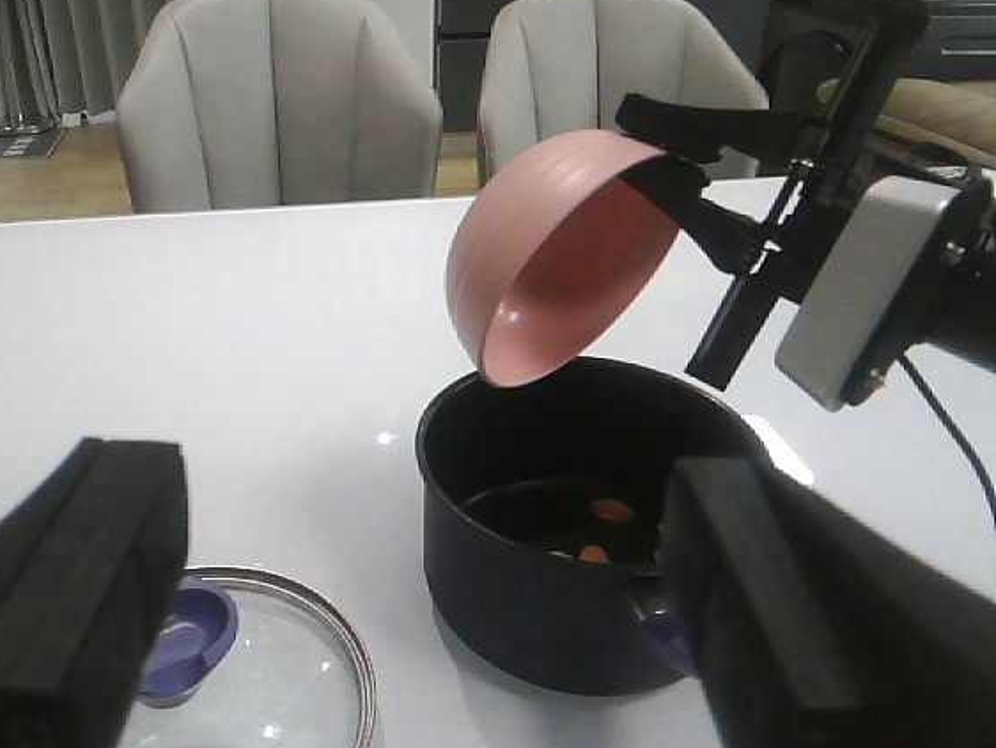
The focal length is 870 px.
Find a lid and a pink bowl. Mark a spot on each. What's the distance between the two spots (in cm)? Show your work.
Lid: at (289, 697), depth ≈ 39.7 cm
Pink bowl: at (564, 257), depth ≈ 43.8 cm
Offset across the image ≈ 24.1 cm
Depth offset = 43.8 − 39.7 = 4.1 cm
Distance = √(offset across the image² + depth offset²) = √(24.1² + 4.1²) = 24.4 cm
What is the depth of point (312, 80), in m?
1.367
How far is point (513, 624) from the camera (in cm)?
38.4
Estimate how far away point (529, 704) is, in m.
0.390
